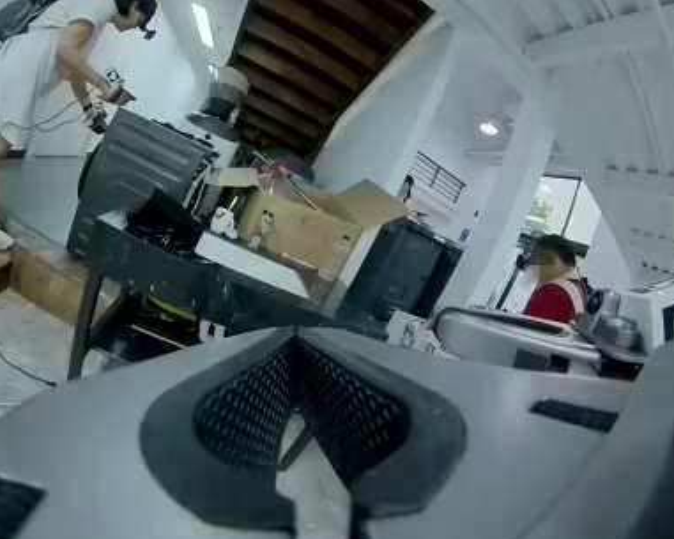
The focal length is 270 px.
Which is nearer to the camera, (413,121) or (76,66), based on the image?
(76,66)

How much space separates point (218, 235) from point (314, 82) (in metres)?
2.028

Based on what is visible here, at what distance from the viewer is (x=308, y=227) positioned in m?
1.231

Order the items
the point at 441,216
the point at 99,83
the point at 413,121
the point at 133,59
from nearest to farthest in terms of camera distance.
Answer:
the point at 99,83 < the point at 413,121 < the point at 133,59 < the point at 441,216

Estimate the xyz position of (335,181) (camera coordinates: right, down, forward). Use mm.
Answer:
(-6, -769, 2258)

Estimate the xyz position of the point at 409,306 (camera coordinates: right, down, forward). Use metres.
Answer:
(0.541, 0.287, 2.055)

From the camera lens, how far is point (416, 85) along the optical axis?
1.569m

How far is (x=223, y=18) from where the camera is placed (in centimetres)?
223.9

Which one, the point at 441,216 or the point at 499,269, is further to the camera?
the point at 441,216

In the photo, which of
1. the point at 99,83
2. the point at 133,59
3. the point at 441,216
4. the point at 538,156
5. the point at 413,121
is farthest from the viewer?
the point at 441,216

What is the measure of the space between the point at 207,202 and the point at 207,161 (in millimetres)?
872

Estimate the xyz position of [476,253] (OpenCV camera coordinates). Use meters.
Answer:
(1.006, -0.079, 1.872)

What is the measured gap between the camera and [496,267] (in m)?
1.830

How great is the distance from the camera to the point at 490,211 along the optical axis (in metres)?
1.848

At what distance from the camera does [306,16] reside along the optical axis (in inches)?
59.63

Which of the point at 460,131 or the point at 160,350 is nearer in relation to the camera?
the point at 160,350

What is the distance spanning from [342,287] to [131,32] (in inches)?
138.45

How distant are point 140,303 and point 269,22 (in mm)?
2387

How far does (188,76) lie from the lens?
3193mm

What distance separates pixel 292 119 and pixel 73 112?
7.934 feet

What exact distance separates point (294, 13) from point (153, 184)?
1.800 metres

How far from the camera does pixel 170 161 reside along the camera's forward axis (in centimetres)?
103.8

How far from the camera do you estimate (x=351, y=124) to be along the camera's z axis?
7.904 ft
